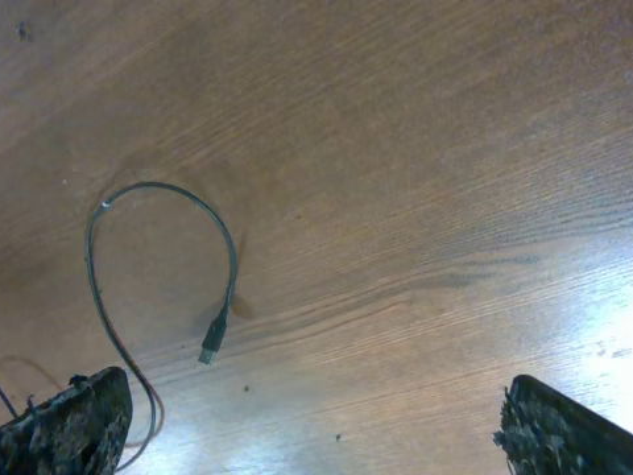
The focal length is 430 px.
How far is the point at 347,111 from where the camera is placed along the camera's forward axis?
0.32 meters

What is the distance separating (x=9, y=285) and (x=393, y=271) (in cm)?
40.1

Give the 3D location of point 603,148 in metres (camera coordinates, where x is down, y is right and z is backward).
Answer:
(-0.059, 0.190, -0.279)

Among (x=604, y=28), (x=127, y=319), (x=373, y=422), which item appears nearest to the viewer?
(x=604, y=28)

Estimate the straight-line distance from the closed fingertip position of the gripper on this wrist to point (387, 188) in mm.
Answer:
244

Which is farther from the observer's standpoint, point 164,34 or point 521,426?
point 164,34

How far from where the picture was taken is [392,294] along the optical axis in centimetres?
34.2

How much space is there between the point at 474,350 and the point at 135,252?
1.011ft

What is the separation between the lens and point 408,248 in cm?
33.0

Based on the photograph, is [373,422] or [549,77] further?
[373,422]

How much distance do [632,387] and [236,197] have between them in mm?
336

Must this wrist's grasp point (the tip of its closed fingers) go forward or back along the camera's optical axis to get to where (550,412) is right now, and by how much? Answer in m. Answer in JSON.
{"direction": "back", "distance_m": 0.018}

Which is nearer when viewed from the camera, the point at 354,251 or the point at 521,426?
the point at 521,426

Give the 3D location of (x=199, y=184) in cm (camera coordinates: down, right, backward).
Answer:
(-4.5, -9.8, -36.3)

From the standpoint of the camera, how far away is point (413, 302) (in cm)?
33.9

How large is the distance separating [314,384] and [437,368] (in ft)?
0.35

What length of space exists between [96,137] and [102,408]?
354 millimetres

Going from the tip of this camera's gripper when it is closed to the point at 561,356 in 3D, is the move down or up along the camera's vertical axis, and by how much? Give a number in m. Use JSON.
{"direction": "down", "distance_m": 0.056}

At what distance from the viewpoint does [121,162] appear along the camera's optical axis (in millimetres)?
379

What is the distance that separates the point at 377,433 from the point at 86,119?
378 millimetres

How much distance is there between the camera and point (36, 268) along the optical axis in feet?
1.43

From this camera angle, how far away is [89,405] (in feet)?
0.26

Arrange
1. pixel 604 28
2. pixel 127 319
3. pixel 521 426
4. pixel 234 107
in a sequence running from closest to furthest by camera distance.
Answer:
pixel 521 426 → pixel 604 28 → pixel 234 107 → pixel 127 319

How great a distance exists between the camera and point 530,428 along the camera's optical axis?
3.29 inches

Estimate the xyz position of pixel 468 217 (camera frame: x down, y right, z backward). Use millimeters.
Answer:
(-15, 112, -312)

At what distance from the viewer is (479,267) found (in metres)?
0.32

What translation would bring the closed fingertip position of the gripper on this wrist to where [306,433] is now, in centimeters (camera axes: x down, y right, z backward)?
(14.7, -1.0, -30.2)
